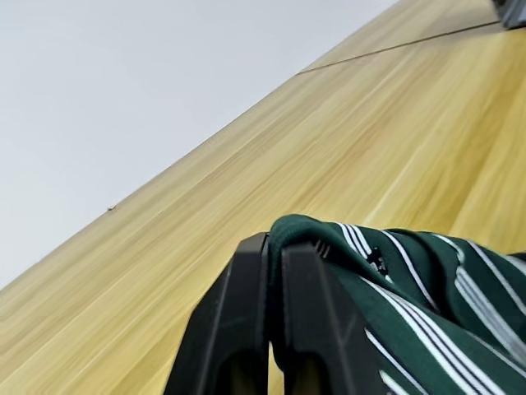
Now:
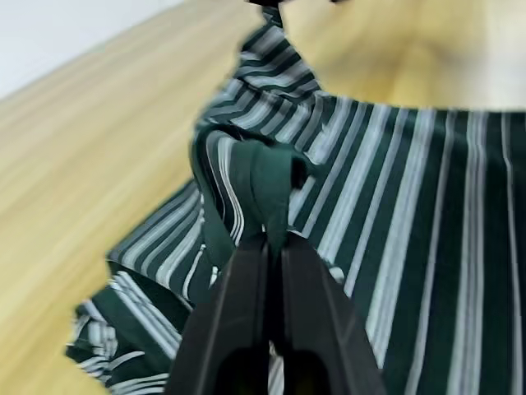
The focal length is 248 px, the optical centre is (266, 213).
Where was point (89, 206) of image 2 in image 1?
hidden
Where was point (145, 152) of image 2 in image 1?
hidden
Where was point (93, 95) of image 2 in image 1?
[258, 165]
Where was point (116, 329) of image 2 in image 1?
out of view
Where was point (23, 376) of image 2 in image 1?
out of view
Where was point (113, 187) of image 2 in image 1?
hidden
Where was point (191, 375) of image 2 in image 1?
on the gripper
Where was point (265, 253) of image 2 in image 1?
on the gripper
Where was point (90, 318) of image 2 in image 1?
out of view
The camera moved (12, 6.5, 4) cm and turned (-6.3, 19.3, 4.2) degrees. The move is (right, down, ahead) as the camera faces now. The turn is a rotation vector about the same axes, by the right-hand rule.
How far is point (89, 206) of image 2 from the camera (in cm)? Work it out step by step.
Match in image 1: hidden, so can't triangulate
Depth ≈ 25.0 cm
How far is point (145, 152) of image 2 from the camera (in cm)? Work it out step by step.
Match in image 1: hidden, so can't triangulate
Depth ≈ 29.3 cm
